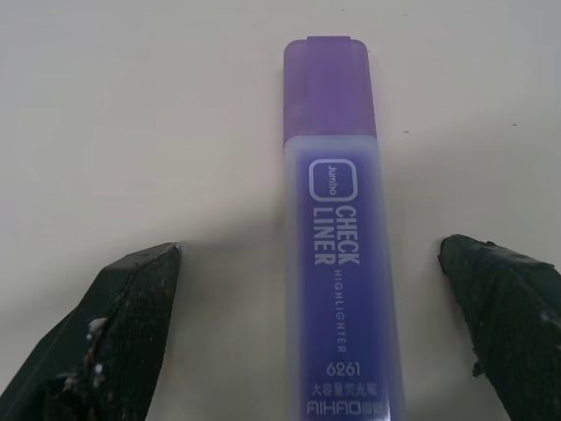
Operator: quick check: pixel 229,187 or the purple highlighter @ 340,277 closer to cam? Tell me briefly.
Robot: The purple highlighter @ 340,277 is closest.
Operator: Which of pixel 372,246 and pixel 552,275 is at the greater distance from the camera? Tell me briefly.
Robot: I think pixel 372,246.
Operator: What is the Euclidean distance between pixel 197,219 and the purple highlighter @ 340,277? Tell me briefly.
Robot: 0.049 m or so.
